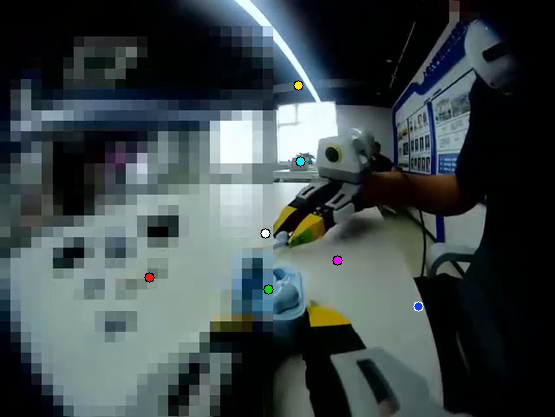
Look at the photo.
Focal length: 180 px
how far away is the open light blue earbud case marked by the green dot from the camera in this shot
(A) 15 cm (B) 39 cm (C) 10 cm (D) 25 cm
C

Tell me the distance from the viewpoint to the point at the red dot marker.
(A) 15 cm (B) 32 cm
A

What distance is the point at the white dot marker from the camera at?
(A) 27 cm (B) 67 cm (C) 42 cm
A

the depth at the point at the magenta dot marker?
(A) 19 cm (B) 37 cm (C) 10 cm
A

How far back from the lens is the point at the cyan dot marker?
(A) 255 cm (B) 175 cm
A

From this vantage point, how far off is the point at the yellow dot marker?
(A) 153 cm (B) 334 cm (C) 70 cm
B

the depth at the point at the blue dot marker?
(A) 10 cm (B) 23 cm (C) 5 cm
A

